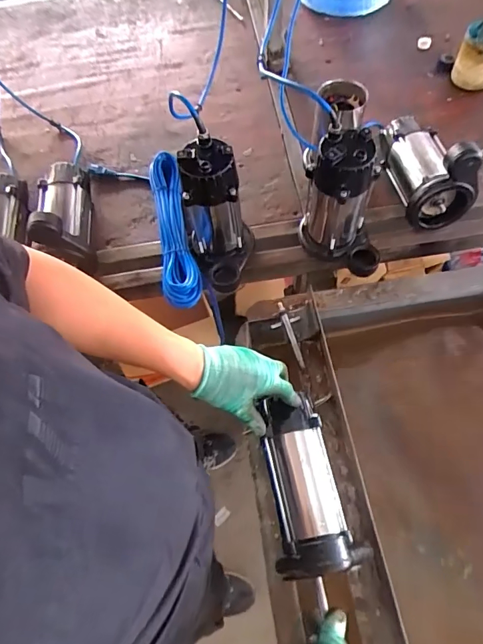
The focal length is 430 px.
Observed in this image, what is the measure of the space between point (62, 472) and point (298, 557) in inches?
13.96

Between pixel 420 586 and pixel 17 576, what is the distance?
734 millimetres

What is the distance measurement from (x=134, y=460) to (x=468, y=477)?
629 mm

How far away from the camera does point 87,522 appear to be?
28.8cm

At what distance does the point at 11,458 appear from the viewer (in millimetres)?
243

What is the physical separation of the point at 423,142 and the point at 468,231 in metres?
0.191

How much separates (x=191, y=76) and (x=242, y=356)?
0.846m

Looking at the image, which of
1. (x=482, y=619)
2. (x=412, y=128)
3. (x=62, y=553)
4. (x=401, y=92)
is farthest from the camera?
(x=401, y=92)

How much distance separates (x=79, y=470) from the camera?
29.8cm

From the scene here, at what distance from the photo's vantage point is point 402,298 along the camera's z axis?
77.6 cm

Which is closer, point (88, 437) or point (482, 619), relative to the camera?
point (88, 437)

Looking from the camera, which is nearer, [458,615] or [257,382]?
[257,382]

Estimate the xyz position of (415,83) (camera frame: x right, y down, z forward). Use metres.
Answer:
(0.408, -0.559, 1.001)

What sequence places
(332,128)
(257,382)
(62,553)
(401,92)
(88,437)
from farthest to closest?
(401,92) > (332,128) > (257,382) > (88,437) > (62,553)

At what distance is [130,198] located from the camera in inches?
35.72

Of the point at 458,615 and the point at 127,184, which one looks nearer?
the point at 458,615

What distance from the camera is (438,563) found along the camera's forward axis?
2.399 feet

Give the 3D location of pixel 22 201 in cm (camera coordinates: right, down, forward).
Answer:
(-45.2, -25.0, 88.3)

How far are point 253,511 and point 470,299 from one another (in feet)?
3.297

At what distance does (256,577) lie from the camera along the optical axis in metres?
1.350

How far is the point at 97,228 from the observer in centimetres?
87.5

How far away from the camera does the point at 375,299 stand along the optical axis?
0.778m

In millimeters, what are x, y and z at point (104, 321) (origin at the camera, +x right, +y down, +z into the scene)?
(-157, 0, 489)
